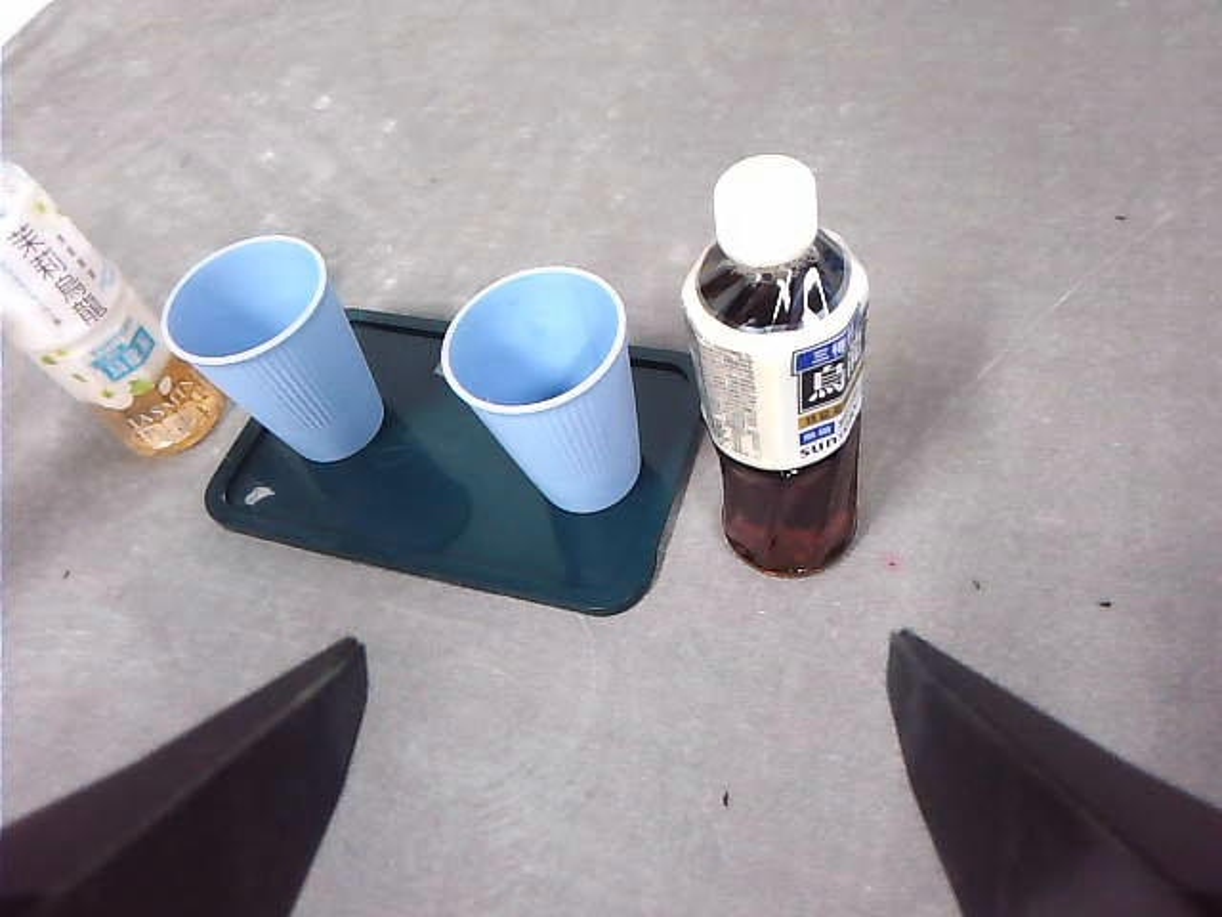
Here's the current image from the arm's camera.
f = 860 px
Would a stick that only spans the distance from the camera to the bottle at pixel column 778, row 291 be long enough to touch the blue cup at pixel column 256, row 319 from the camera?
no

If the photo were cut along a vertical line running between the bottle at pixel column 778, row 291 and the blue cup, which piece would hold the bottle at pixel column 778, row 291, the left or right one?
right

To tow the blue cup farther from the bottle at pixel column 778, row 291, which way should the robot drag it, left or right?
left

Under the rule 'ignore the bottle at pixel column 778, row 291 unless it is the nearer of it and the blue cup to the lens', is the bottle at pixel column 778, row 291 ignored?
no

